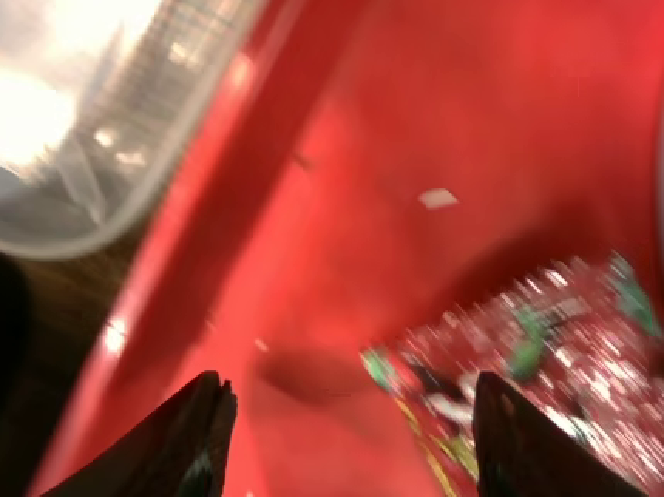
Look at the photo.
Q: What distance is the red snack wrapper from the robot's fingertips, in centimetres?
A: approximately 4.5 cm
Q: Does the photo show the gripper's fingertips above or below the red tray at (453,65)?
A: below
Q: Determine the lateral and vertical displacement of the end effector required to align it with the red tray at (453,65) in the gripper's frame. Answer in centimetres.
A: 2.0 cm right and 5.6 cm up
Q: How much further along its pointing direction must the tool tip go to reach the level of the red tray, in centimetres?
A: approximately 3.0 cm
